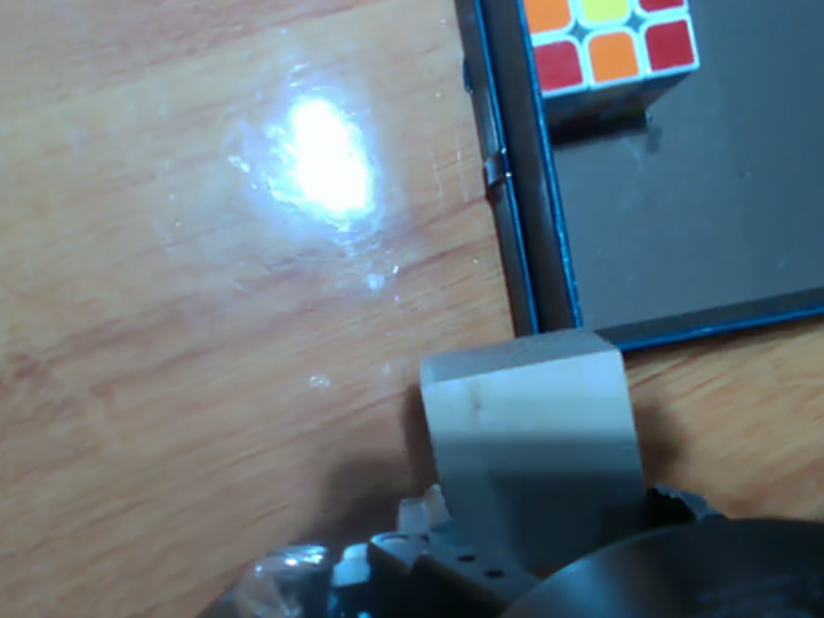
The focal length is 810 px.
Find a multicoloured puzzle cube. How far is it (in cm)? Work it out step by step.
Location: (616, 52)
Edge pixels: (536, 62), (697, 55)
Span in pixels = sqrt((697 - 536)**2 + (62 - 55)**2) = 161 px
True span ~ 5.2 cm
Depth = focal length * true span / span in pixels = 810 * 5.2 / 161 = 26.2 cm
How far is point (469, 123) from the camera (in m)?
0.32
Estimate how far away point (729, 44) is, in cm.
32.4
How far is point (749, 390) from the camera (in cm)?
33.0
